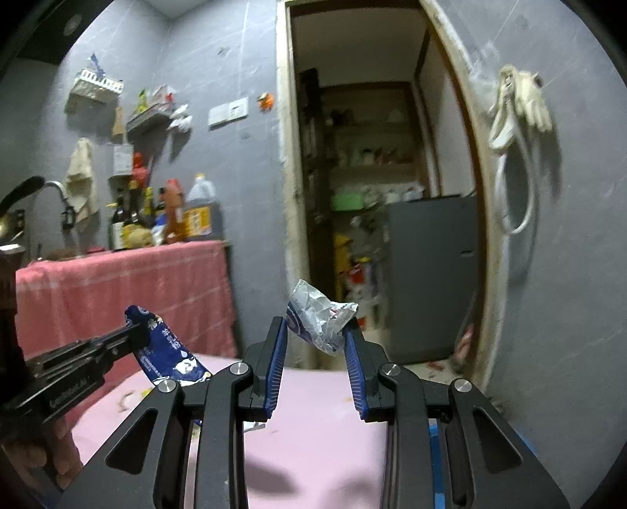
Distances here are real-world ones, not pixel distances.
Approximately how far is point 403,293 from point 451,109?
1177 mm

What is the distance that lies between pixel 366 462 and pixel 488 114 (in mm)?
947

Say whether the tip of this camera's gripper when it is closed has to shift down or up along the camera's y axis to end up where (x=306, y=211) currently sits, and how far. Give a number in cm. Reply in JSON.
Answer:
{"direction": "up", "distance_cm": 21.7}

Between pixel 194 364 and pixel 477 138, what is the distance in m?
0.981

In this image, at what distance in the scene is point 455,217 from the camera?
1000mm

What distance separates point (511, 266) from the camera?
62.3 centimetres

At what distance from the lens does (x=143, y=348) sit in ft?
0.505

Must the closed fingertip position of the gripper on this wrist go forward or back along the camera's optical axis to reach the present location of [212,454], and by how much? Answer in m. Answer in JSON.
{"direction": "back", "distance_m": 0.088}

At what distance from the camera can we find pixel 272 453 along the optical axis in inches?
8.47

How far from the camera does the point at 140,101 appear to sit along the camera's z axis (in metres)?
0.738

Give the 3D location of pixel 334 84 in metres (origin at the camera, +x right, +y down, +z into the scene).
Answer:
(0.218, -1.643, 1.804)

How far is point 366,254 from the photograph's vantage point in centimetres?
174.1

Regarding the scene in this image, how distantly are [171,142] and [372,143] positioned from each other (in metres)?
1.629

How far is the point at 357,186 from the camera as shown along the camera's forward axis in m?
1.955

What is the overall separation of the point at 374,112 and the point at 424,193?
0.856m

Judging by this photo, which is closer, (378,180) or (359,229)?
(359,229)

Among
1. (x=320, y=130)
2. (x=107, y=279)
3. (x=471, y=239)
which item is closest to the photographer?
(x=107, y=279)

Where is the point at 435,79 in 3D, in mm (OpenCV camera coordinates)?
(866, -1256, 1139)

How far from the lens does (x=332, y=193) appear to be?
1919 mm

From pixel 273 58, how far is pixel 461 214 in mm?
1097

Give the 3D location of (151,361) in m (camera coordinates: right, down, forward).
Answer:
(-0.127, 0.080, 0.149)

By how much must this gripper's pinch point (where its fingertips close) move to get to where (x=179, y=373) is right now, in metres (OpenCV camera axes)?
(-0.100, 0.049, 0.019)

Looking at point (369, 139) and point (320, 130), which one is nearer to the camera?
point (320, 130)

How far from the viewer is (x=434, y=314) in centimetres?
106.8

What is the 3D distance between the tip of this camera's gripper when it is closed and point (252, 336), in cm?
80.2

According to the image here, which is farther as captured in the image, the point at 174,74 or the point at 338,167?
the point at 338,167

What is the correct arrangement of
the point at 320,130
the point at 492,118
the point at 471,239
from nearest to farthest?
the point at 492,118 → the point at 471,239 → the point at 320,130
